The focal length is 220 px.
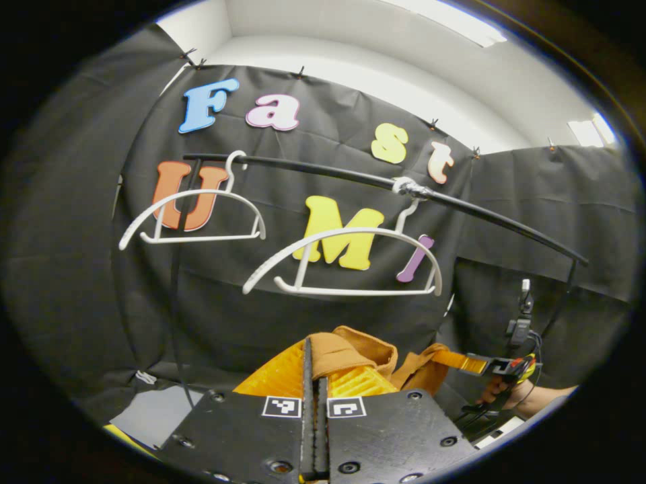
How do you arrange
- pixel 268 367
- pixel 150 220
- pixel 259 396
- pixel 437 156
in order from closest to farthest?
pixel 259 396
pixel 268 367
pixel 150 220
pixel 437 156

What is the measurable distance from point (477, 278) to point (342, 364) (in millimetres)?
942

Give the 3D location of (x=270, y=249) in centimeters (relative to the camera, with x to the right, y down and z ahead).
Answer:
(-19.0, 2.9, 75.6)

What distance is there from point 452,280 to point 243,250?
977mm

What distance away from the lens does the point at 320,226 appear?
30.69 inches

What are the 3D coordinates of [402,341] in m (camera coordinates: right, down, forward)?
(0.408, 0.574, 0.941)

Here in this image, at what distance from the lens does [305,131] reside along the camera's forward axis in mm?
738

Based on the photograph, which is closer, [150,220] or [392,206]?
[150,220]

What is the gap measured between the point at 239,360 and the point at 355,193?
38.36 inches

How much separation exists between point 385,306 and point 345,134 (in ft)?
2.813

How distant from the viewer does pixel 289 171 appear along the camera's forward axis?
74.0 cm

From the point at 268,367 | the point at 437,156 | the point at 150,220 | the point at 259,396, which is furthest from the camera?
the point at 437,156

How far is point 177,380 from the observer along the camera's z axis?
2.368 feet

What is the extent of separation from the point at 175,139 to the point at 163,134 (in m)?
0.071

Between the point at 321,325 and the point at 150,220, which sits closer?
the point at 150,220

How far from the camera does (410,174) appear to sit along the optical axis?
32.46 inches

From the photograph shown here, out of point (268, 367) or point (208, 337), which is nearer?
point (268, 367)

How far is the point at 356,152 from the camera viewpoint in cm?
78.6

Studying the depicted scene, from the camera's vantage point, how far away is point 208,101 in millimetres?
602

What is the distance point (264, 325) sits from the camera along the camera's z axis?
78.8cm

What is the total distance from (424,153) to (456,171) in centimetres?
20.5

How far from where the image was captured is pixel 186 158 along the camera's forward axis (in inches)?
13.83

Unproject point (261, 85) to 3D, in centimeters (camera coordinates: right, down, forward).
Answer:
(-25.5, -75.8, 65.3)
